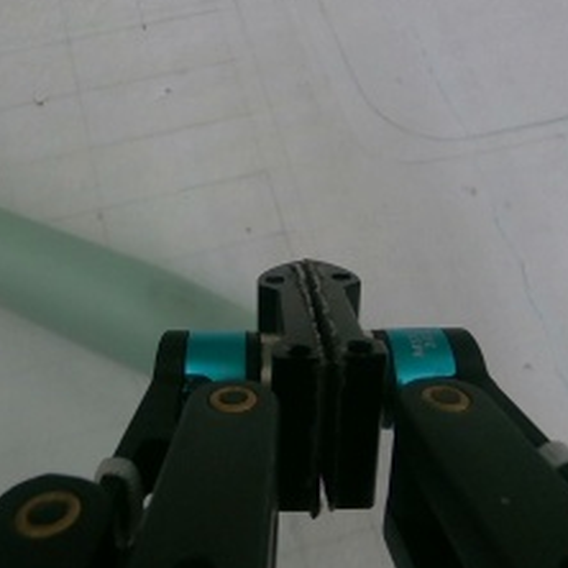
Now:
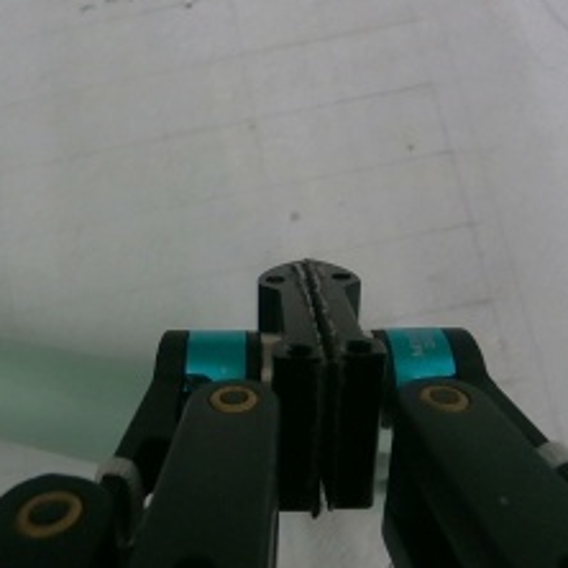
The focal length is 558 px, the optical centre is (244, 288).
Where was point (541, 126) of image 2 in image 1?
[365, 206]
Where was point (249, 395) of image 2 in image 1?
on the gripper
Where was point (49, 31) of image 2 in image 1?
out of view
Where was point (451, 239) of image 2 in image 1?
hidden
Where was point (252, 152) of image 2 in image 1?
[99, 240]
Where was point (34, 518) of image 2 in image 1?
on the gripper
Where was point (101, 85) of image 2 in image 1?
out of view
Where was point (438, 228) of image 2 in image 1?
hidden
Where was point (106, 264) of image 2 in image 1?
out of view
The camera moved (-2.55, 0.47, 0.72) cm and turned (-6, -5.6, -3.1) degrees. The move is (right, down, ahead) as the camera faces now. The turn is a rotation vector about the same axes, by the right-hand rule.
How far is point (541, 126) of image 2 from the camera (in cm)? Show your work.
In image 1: (365, 206)
Lens distortion: small
Without the rotation = (365, 206) rotated by (6, 5.6, 3.1) degrees = (433, 151)
Disparity in x = 433 - 541 = -108 px
Pixels from centre = 433 - 244 = 189 px
Depth = (focal length * move right - pixels from centre * move ahead) / disparity = (558 * (-2.55) - 189 * 0.72) / (-108) = (-1422.9 - 136.08) / (-108) = -1558.98 / (-108) = 14.4 cm
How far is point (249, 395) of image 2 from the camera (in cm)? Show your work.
In image 1: it moves with the camera, so can't triangulate
Depth ≈ 7.1 cm
